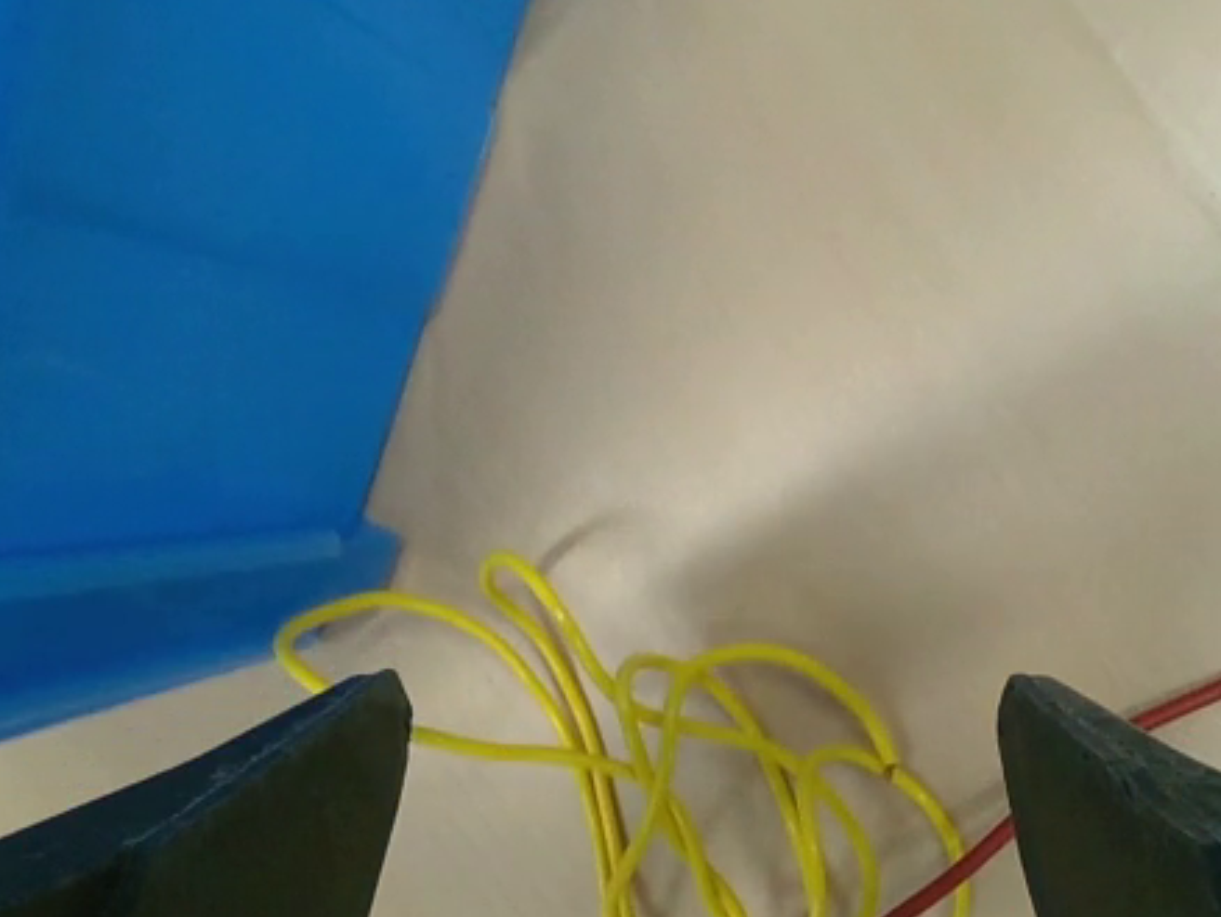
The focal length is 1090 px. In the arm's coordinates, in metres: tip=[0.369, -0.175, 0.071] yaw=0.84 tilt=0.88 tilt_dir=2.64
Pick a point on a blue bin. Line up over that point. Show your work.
Blue bin: pixel (168, 129)
Spot straight below the gripper: (783, 655)
Error right in the picture: about -0.058 m
Error up in the picture: about 0.072 m
Picture right, in the arm's axes = (cos(yaw), sin(yaw)) = (cos(0.84), sin(0.84)) = (0.667, 0.745)
Picture up, in the arm's axes = (-sin(yaw), cos(yaw)) = (-0.745, 0.667)
Move = error right * picture right + error up * picture up = -0.058 * (0.667, 0.745) + 0.072 * (-0.745, 0.667) = (-0.092, 0.005) m
New position = tip + move = (0.369, -0.175) + (-0.092, 0.005) = (0.277, -0.170) m
Length of the move = sqrt((-0.092)^2 + 0.005^2) = 0.092 m
Lined up before the move (within 0.02 m)? 0.092 >= 0.02, so no
